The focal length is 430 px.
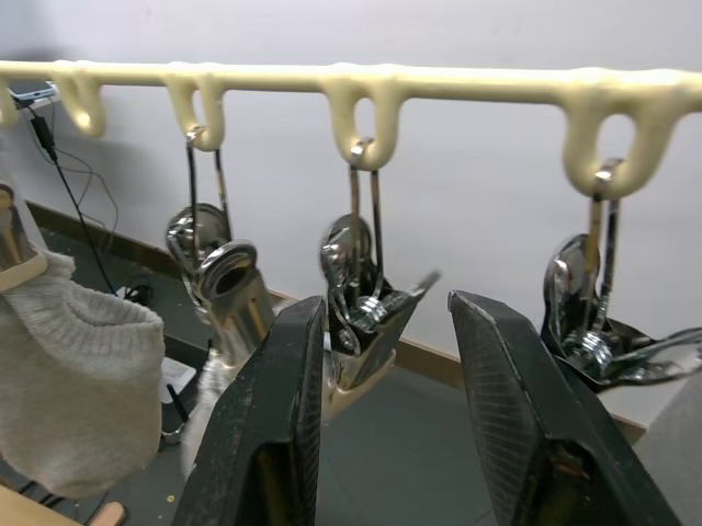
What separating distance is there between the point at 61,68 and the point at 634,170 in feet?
0.601

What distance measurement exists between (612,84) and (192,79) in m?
0.121

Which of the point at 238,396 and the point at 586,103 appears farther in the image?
the point at 586,103

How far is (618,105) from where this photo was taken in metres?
0.099

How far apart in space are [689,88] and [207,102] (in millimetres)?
135

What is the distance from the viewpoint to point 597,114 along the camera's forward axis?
0.330 ft

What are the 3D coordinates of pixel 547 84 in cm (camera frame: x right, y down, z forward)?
(4.7, -4.1, 10.2)

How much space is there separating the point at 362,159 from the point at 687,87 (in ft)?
0.271

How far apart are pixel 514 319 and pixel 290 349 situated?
42mm

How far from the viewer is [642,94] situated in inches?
3.77

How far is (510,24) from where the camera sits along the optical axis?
628 millimetres

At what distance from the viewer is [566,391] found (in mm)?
66

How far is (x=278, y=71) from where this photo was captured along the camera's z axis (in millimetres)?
129

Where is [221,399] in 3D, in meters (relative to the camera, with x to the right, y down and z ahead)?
(-0.020, 0.023, 0.068)

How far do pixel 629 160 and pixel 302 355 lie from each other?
0.311 ft

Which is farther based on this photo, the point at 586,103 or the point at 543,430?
the point at 586,103

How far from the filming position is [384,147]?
0.132 metres

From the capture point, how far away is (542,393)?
6.5 centimetres

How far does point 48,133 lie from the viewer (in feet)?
2.768

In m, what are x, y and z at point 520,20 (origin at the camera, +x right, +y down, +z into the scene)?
(0.250, -0.347, 0.620)
